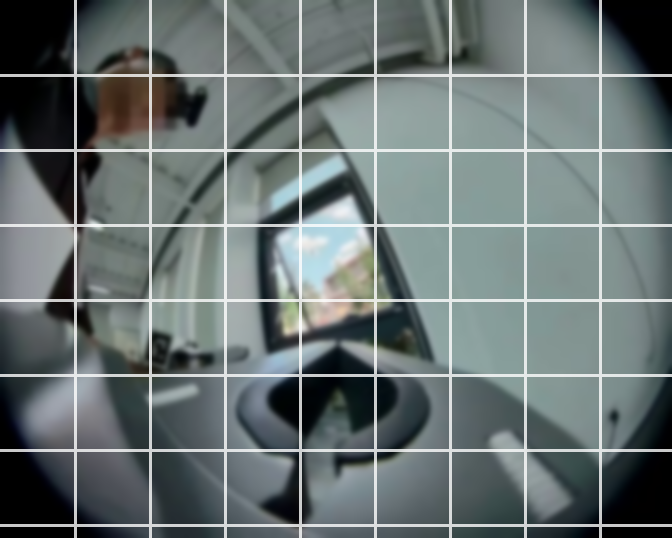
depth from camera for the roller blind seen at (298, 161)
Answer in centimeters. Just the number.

99.0

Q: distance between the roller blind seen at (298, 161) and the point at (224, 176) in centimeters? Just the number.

77.2

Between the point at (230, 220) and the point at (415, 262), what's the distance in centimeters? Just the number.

97.3

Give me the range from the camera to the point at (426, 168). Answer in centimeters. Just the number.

41.4

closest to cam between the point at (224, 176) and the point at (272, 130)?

point at (272, 130)

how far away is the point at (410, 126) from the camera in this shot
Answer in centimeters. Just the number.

48.3

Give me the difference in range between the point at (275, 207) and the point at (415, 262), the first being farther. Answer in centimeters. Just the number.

65.5

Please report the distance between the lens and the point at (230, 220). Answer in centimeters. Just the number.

79.5

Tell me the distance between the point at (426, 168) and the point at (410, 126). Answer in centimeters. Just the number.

26.6

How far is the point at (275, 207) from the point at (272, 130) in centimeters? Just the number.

66.3

